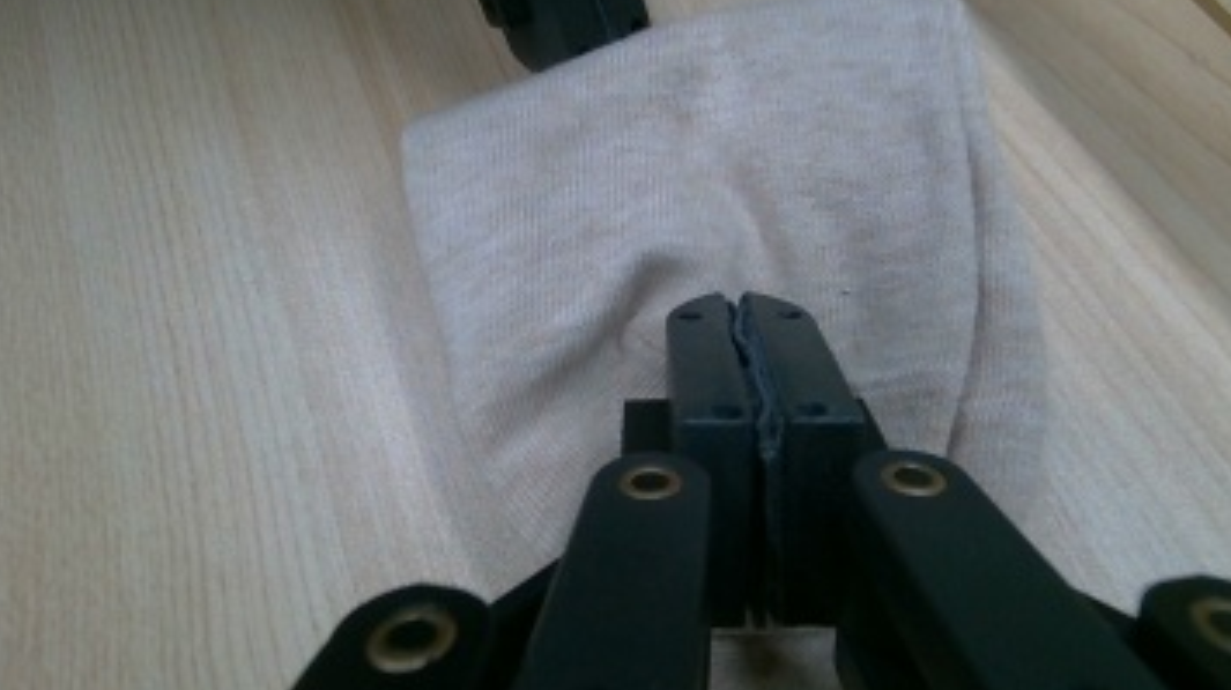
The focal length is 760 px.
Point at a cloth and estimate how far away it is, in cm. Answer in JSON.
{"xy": [754, 154], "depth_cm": 11.2}
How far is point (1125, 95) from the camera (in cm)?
14.3
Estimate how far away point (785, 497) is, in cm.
6.4
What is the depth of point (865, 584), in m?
0.062
